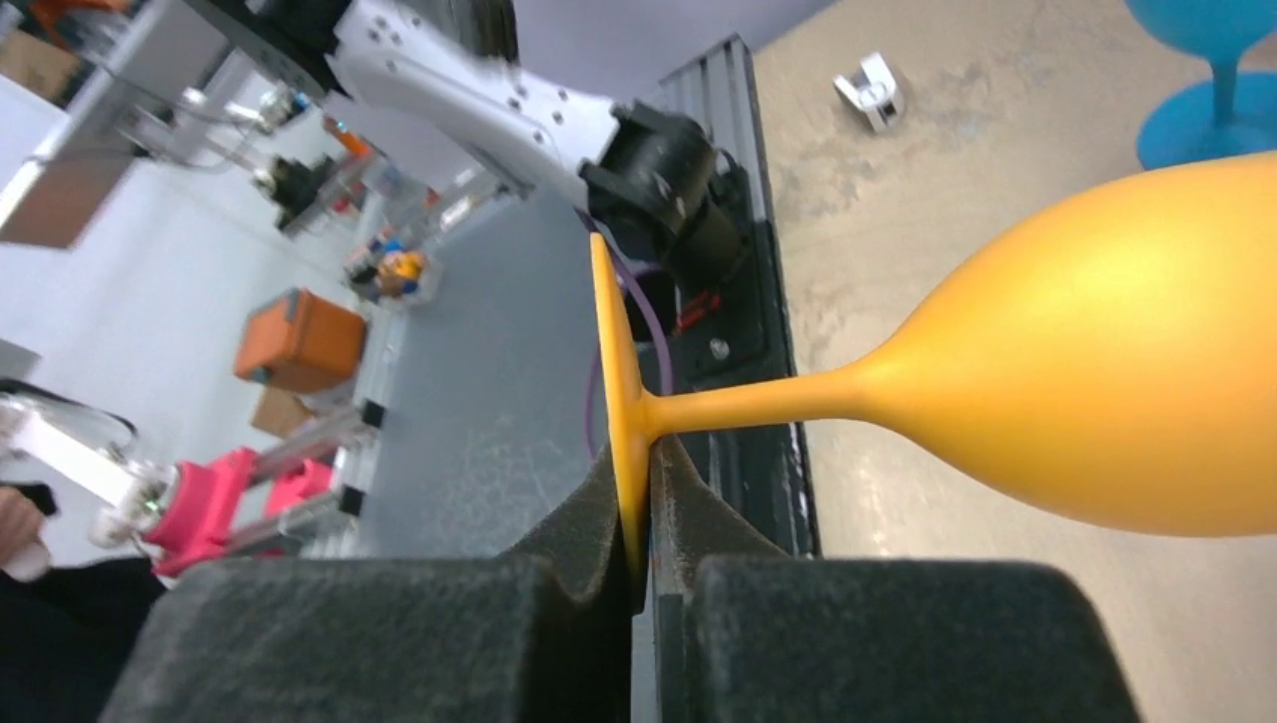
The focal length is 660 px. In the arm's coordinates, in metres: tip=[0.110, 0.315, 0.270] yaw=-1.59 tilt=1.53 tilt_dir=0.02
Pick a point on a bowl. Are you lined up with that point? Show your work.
Bowl: at (1116, 407)
Going straight down, the gripper lands at: (966, 648)
Offset right in the image: about 0.087 m
Offset up in the image: about -0.014 m (as if seen from straight overhead; perspective puts the point's pixel above the landing spot)
Image right, in the arm's axes = (cos(yaw), sin(yaw)) = (cos(-1.59), sin(-1.59)) = (-0.019, -1.000)
Image up, in the arm's axes = (-sin(yaw), cos(yaw)) = (1.000, -0.019)
Move = offset right * image right + offset up * image up = 0.087 * (-0.019, -1.000) + (-0.014) * (1.000, -0.019) = (-0.016, -0.087) m
Target = tip + move = (0.110, 0.315) + (-0.016, -0.087) = (0.094, 0.228) m
Length of the move = sqrt((-0.016)^2 + (-0.087)^2) = 0.088 m
Lined up (within 0.02 m)? 0.088 >= 0.02, so no
